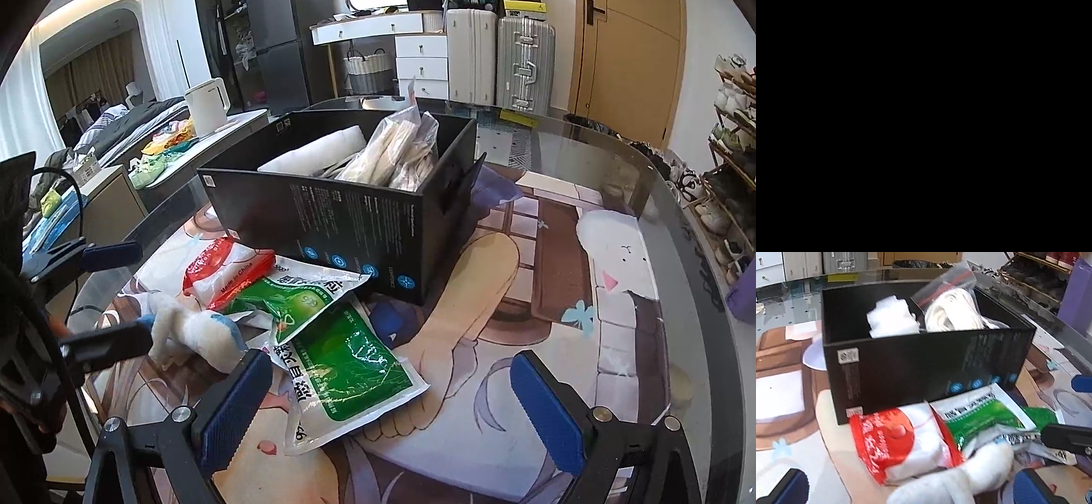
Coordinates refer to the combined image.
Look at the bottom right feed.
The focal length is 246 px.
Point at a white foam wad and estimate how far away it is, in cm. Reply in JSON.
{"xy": [891, 321], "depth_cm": 20.1}
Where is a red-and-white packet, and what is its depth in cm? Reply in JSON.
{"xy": [905, 445], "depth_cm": 15.7}
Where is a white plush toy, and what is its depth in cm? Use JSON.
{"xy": [953, 493], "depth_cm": 12.2}
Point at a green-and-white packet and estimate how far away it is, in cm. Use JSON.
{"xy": [985, 413], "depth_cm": 18.7}
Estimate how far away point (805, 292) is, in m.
0.43
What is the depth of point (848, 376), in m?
0.16
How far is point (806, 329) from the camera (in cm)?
30.4
